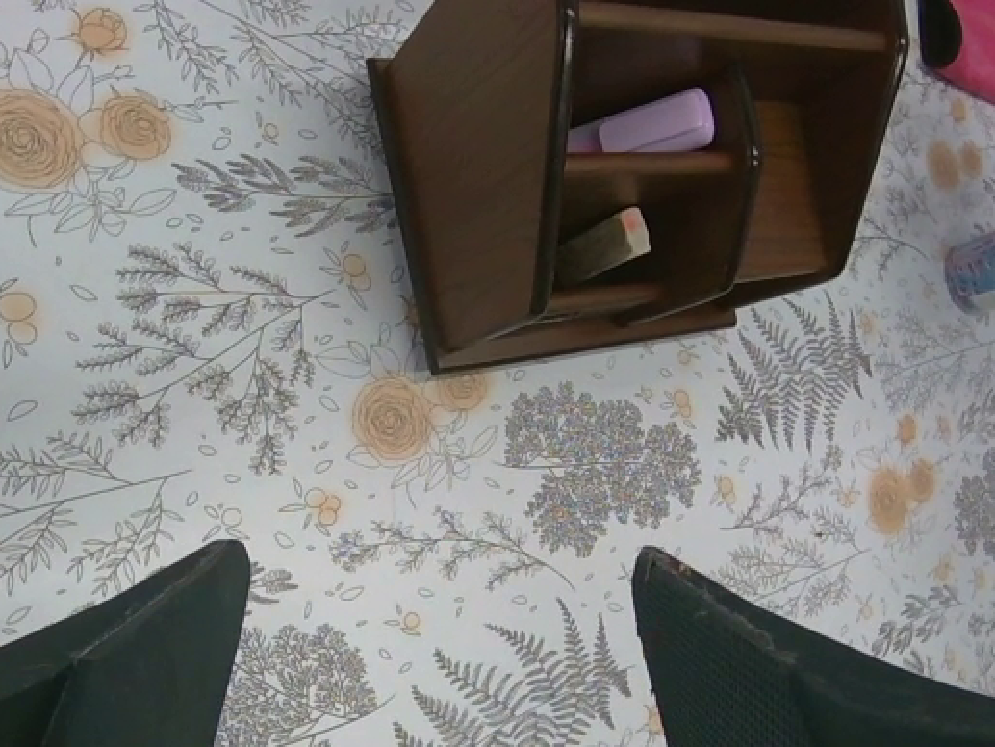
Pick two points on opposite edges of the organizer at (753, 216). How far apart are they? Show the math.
Real size ≈ 21.8 cm
Edges: (395, 192), (887, 122)
Apparent size = √((887 - 395)² + (192 - 122)²) = 497 px
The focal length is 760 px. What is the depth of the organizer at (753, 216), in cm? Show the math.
Depth = focal length × real size / apparent size = 760 × 21.8 / 497 = 33.3 cm
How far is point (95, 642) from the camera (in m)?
0.09
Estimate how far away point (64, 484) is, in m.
0.29
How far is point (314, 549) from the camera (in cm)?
32.9
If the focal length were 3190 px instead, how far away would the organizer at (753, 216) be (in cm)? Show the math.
Depth = focal length × real size / apparent size = 3190 × 21.8 / 497 = 139.9 cm
